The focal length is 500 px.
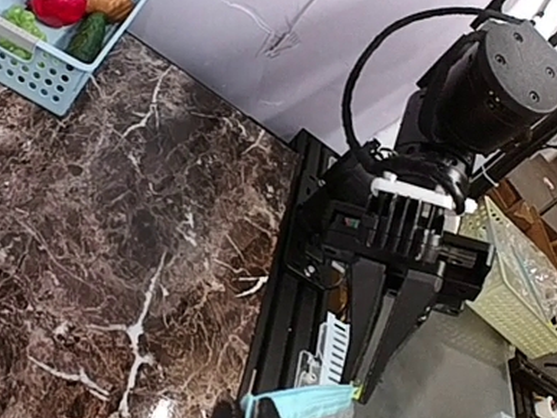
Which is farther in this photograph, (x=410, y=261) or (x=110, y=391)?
(x=110, y=391)

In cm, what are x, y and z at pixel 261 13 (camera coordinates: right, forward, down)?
(-2.2, 70.6, -29.4)

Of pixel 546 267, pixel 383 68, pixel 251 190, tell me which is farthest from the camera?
pixel 546 267

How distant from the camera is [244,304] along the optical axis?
512 millimetres

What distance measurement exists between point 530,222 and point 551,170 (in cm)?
94.4

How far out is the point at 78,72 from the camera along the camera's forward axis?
44.9 centimetres

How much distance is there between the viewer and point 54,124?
1.589ft

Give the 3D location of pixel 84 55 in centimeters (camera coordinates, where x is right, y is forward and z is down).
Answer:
(-21.9, 51.0, -17.2)

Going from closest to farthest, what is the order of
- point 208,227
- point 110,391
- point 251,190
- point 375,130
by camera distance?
1. point 110,391
2. point 208,227
3. point 251,190
4. point 375,130

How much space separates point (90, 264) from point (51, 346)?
92 mm

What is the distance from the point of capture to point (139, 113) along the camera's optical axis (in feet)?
1.916

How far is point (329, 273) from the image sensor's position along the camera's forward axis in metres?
0.618

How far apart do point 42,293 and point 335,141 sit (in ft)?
1.860

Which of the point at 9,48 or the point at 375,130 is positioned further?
the point at 375,130

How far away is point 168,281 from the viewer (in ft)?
1.529

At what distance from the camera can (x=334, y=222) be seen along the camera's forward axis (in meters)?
0.281

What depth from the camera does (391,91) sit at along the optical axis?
29.32 inches

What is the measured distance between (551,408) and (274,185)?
65.1cm

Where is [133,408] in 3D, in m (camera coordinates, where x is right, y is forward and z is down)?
(-0.113, 0.367, 0.164)

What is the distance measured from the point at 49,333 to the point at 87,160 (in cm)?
20.0

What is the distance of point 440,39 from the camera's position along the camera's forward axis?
0.680 metres

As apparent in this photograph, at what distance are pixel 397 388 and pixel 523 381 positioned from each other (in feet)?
1.157

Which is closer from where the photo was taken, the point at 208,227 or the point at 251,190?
the point at 208,227
